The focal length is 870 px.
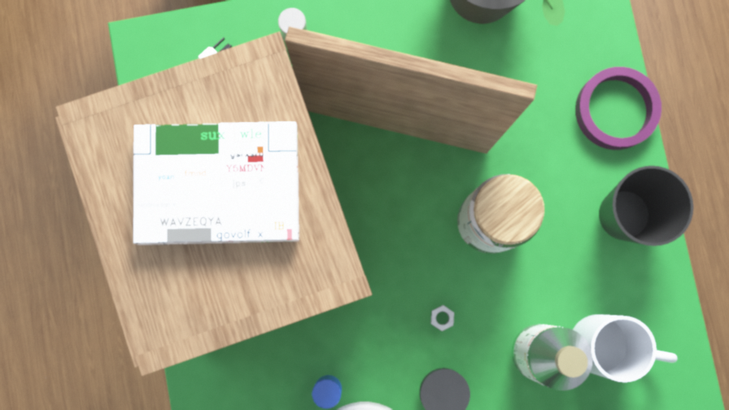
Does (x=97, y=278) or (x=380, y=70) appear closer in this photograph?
(x=380, y=70)

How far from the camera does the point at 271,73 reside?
76.4cm

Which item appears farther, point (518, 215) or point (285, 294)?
point (518, 215)

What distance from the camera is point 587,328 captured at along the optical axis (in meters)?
0.97

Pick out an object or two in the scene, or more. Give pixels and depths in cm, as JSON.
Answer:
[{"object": "bottle", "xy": [552, 356], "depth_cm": 88.4}, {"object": "jar", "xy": [500, 214], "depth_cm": 89.8}, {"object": "cylinder", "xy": [444, 390], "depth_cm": 99.5}]

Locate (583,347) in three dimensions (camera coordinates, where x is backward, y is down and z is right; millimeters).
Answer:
(-897, 148, 227)

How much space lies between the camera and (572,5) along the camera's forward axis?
106.8 centimetres

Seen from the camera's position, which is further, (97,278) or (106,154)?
(97,278)

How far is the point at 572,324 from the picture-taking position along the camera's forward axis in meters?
1.02

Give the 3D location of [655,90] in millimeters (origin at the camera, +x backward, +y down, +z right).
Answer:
(-1033, -136, 347)

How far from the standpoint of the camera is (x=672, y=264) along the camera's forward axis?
103.4 centimetres

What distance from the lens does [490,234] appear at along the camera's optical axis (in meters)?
0.90

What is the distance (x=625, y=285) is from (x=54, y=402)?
1.23 m

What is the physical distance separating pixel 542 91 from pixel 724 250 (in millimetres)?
948

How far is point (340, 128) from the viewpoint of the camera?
3.441 ft

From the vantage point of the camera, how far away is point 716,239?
1807mm

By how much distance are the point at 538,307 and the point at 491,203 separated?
0.629ft

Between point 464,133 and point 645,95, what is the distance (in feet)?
0.81
